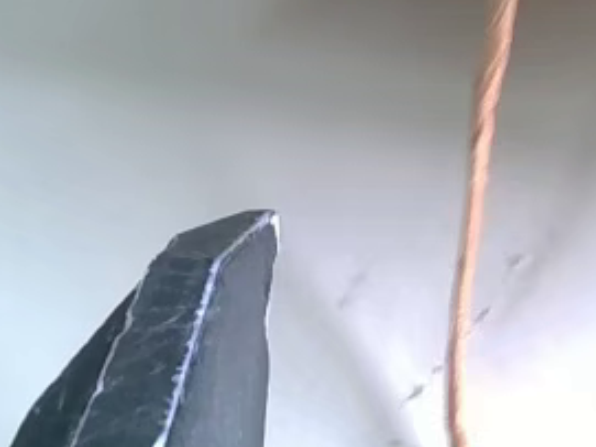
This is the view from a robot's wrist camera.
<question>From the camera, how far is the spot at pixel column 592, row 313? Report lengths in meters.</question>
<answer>0.128</answer>
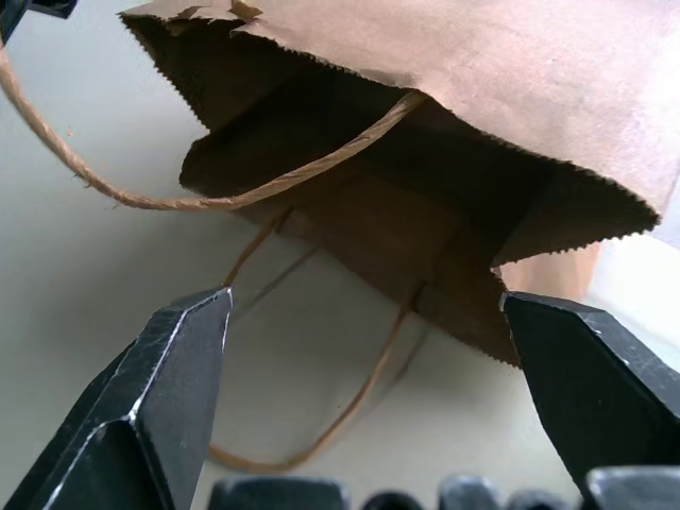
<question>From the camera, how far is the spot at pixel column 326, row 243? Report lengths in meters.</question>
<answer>0.197</answer>
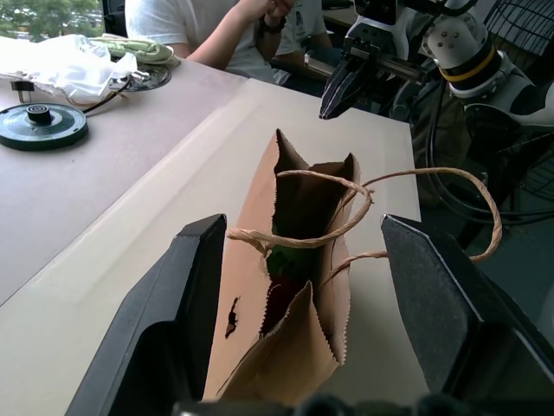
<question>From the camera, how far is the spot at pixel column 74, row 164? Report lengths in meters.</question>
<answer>0.424</answer>
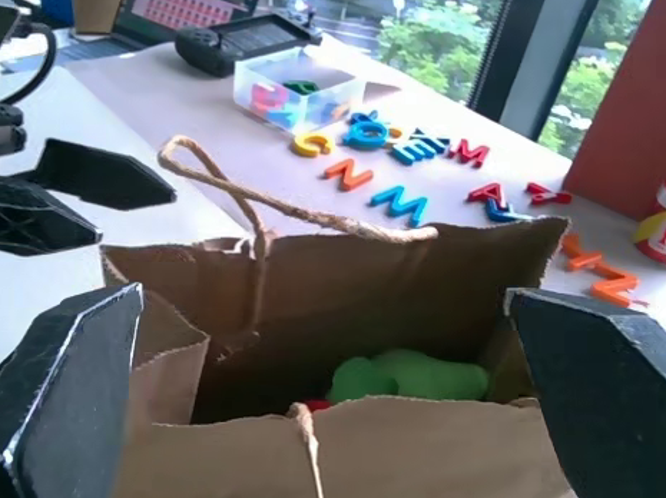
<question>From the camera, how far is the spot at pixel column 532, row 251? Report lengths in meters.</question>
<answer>0.280</answer>
